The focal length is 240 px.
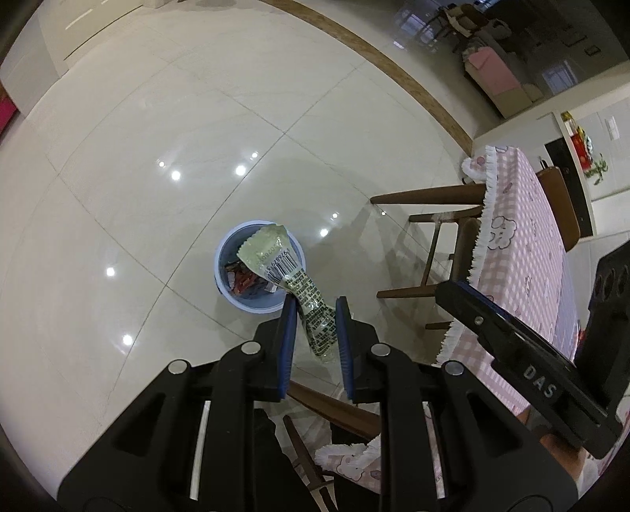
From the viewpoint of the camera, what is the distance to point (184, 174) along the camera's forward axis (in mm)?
799

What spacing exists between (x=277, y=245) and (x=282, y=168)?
906 mm

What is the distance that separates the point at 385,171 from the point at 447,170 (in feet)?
1.883

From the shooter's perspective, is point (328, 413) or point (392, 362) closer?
point (392, 362)

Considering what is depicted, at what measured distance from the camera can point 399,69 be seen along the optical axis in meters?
1.450

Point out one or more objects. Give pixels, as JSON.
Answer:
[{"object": "blue bin", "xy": [226, 252]}, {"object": "crinkled clear wrapper", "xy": [291, 284]}]

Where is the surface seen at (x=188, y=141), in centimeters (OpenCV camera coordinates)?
(-51.6, -40.7, 81.9)

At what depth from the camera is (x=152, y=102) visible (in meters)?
0.770

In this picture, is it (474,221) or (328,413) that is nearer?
(328,413)

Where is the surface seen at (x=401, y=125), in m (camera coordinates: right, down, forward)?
(0.510, -0.712, 1.280)

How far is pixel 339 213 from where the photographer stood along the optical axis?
1.011 metres

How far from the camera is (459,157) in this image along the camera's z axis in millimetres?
1479

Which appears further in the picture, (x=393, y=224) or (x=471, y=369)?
(x=393, y=224)

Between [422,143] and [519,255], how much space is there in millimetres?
1219

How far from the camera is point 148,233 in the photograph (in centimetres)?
72.1

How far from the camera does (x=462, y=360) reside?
27.6 centimetres

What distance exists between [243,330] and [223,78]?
44.47 inches

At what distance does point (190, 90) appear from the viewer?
84.6cm
